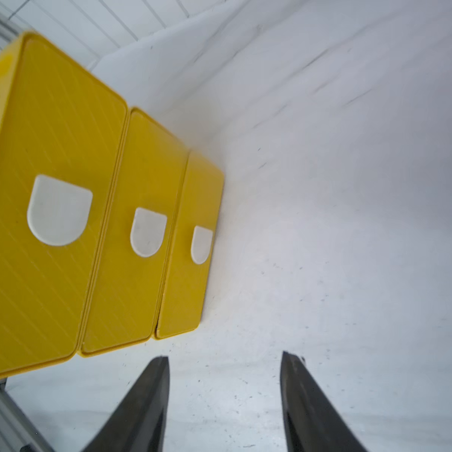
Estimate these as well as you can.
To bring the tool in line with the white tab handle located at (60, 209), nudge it left.
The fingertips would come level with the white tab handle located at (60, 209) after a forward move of nine centimetres.
